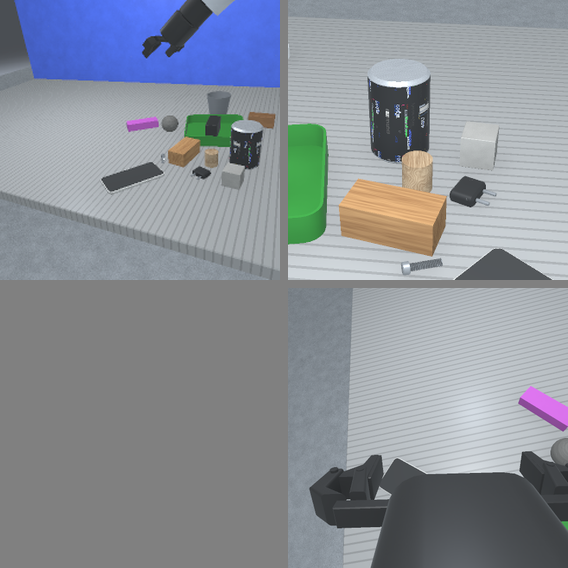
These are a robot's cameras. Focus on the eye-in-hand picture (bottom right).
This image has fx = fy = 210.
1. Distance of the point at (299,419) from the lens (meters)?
I'd estimate 1.379 m.
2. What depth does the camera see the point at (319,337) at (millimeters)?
I'd say 1697 mm.
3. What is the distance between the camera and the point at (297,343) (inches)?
Around 67.8 in.
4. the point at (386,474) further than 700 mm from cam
no
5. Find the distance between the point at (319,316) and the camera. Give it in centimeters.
I'd estimate 182.1 cm.
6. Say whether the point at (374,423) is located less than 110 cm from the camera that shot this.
yes
